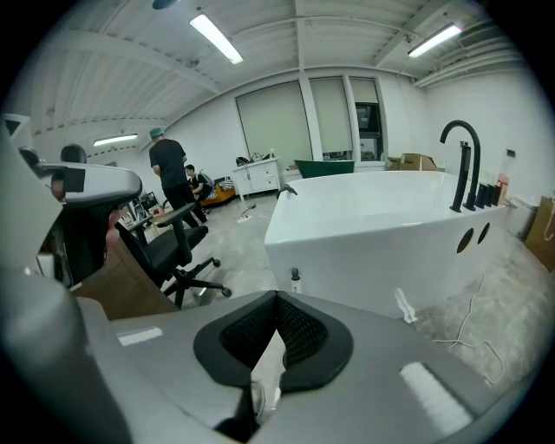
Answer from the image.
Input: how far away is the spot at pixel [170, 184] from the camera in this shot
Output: The depth of the spot at pixel [170, 184] is 1.38 meters.
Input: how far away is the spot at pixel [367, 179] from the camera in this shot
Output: The depth of the spot at pixel [367, 179] is 0.73 meters.
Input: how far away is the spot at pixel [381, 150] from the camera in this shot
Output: The depth of the spot at pixel [381, 150] is 2.39 meters.
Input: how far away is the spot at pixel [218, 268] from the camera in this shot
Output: The depth of the spot at pixel [218, 268] is 1.03 meters.
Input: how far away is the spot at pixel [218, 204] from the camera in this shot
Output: The depth of the spot at pixel [218, 204] is 3.13 meters.
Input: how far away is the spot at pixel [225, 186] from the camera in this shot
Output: The depth of the spot at pixel [225, 186] is 2.76 meters.
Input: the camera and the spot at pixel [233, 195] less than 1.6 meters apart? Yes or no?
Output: no
